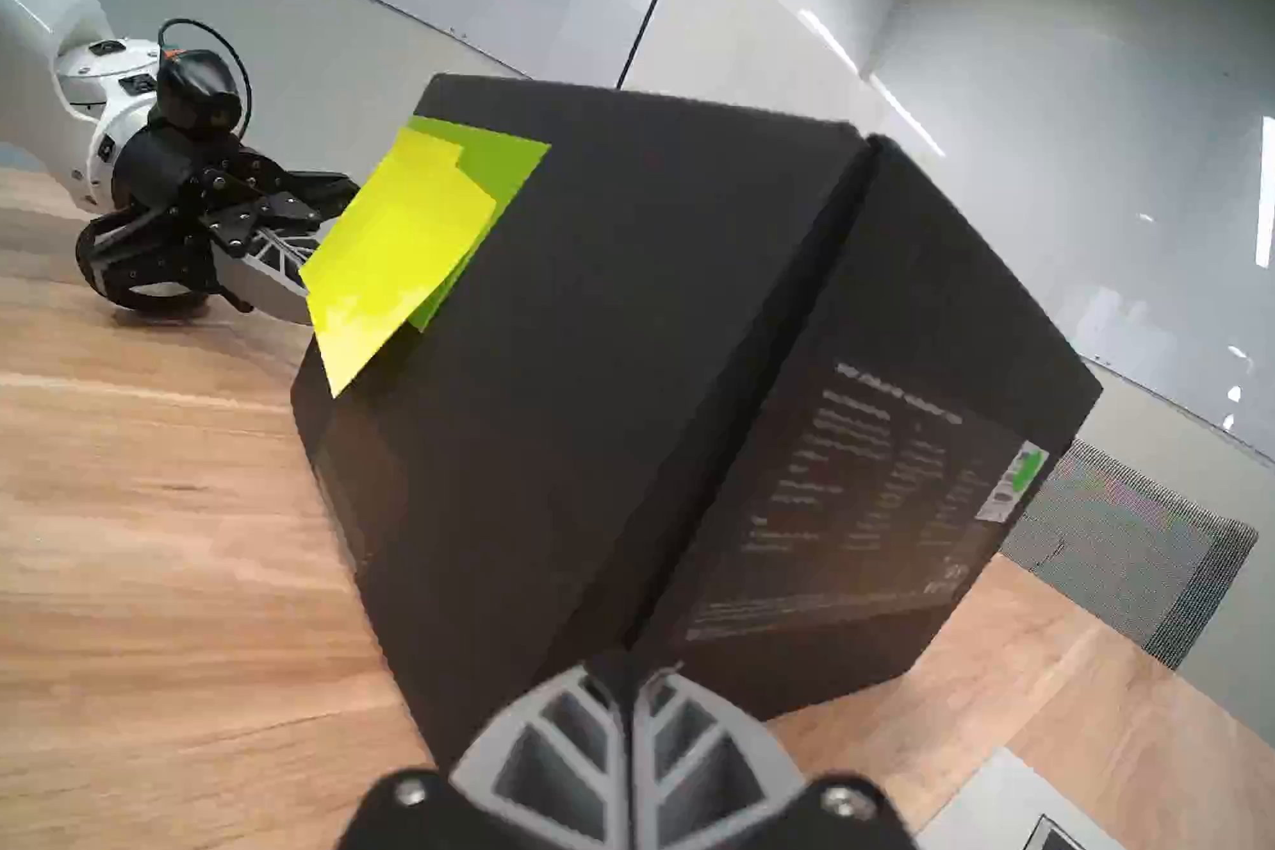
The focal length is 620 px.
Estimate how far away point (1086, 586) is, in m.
0.686
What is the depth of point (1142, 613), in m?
0.640
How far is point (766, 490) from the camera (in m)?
0.128
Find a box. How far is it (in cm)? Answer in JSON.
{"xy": [733, 407], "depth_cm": 10.9}
